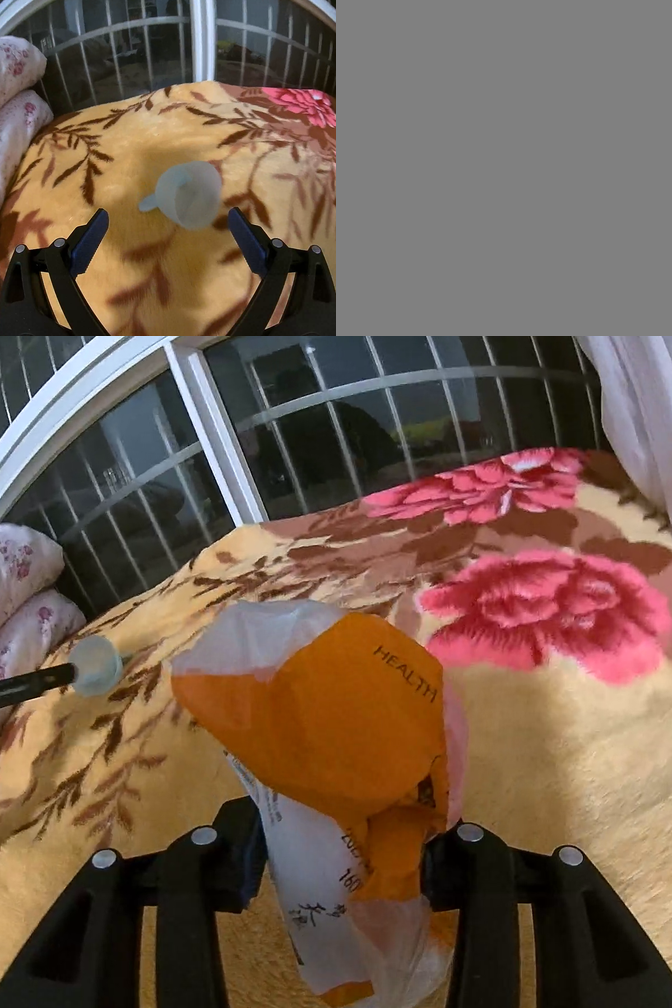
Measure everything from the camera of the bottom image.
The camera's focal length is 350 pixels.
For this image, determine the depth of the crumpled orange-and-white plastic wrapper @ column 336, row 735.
72 mm
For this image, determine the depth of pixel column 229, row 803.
92 mm
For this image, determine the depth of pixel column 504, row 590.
231 mm
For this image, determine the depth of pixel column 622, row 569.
208 mm
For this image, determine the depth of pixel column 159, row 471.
568 mm
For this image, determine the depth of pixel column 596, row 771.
114 mm
